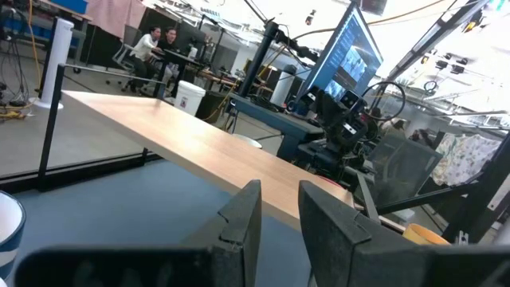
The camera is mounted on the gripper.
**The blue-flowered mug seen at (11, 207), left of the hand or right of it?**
left

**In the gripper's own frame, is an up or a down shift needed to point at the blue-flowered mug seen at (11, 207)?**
down

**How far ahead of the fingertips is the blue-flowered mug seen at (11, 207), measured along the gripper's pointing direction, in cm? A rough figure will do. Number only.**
6

